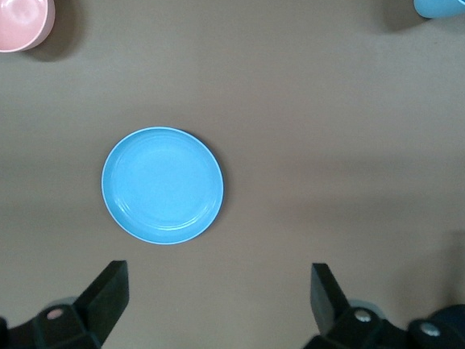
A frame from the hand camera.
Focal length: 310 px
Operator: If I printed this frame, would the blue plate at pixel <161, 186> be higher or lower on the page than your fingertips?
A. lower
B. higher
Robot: B
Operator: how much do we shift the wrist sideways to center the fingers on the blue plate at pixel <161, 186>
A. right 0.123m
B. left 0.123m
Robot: B
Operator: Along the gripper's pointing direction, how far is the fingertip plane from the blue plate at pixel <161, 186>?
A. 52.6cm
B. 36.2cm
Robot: B
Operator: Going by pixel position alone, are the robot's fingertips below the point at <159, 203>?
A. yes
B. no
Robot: A
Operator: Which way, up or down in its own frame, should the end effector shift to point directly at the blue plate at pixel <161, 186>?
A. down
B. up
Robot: A
